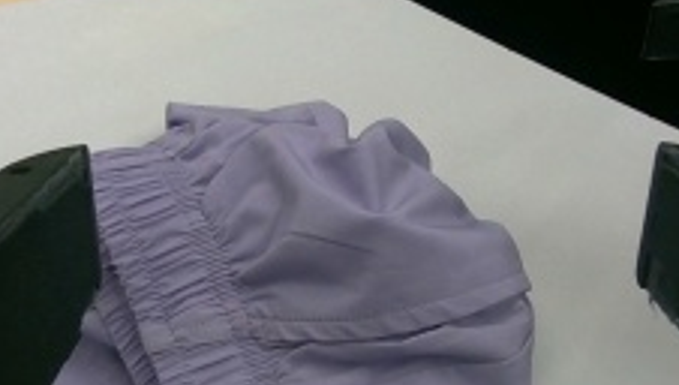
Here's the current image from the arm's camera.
Now determine: pixel [608, 184] or pixel [521, 377], which is farther from the camera?
Answer:
pixel [608, 184]
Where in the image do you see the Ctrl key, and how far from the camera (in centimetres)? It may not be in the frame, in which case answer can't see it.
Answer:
can't see it
In this picture, how far from the camera is pixel [626, 257]? Answer in centimetres.
Answer:
37.9 centimetres
how far between the garment @ [313, 296] and pixel [584, 118]
Answer in centimetres. It may not be in the frame, in which case answer can't see it.
Answer:
35.1 centimetres
